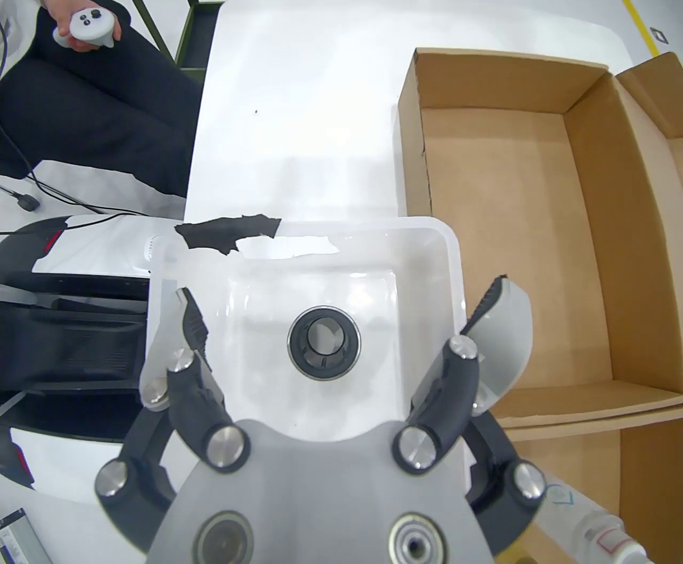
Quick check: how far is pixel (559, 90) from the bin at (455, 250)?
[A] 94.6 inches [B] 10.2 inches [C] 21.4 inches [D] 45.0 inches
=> B
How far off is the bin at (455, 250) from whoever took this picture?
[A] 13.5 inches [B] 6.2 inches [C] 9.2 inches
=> B
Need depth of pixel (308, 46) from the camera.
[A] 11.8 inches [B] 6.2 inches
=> A
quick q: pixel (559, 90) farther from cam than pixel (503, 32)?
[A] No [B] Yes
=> A
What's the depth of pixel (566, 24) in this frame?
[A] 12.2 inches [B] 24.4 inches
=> A
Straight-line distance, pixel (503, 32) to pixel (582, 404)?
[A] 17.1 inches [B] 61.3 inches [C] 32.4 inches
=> A
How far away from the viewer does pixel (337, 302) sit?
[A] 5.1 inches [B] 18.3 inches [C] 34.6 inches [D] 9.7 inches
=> D
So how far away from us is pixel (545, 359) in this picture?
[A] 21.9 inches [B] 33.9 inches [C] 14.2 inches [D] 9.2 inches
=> D
